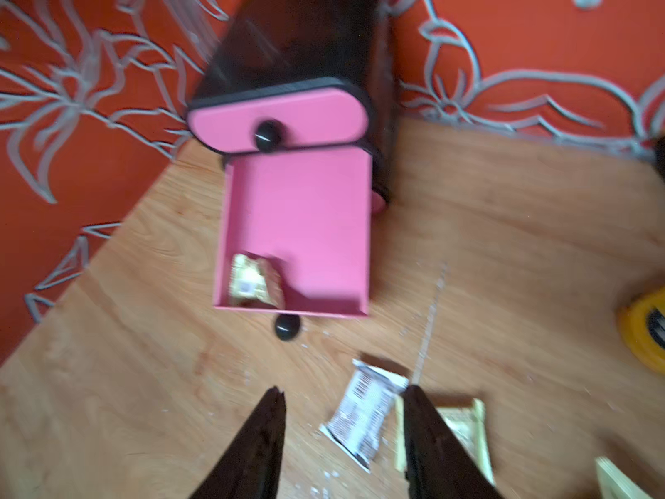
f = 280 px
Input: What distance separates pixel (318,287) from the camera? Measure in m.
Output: Approximately 0.310 m
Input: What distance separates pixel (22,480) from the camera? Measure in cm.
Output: Approximately 36.1 cm
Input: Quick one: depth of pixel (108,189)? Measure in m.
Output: Approximately 0.552 m
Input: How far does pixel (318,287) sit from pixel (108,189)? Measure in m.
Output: Approximately 0.502 m
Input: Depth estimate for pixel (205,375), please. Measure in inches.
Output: Approximately 13.7 in
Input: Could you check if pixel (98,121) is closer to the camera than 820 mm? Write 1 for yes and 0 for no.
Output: 1
